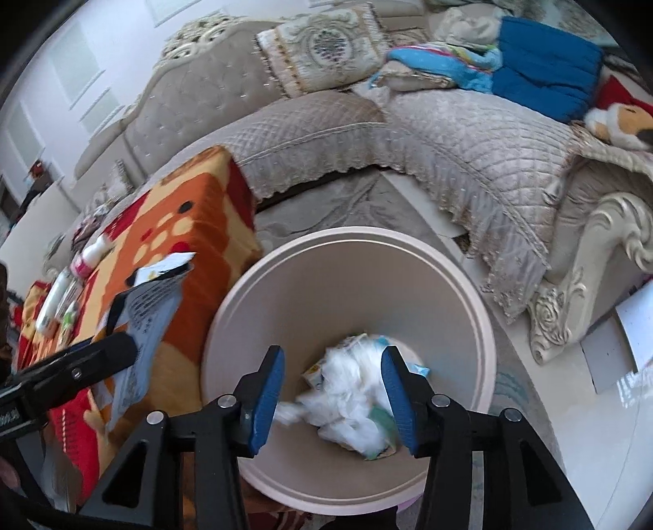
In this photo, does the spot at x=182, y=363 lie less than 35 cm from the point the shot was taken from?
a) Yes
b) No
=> a
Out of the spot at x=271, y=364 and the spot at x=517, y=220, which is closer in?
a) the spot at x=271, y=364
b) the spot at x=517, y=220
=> a
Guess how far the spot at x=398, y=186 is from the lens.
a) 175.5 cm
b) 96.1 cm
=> b
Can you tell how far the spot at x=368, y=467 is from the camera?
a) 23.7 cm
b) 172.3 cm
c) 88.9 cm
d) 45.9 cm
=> a
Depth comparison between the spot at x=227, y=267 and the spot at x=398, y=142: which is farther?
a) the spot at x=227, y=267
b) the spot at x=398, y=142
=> b
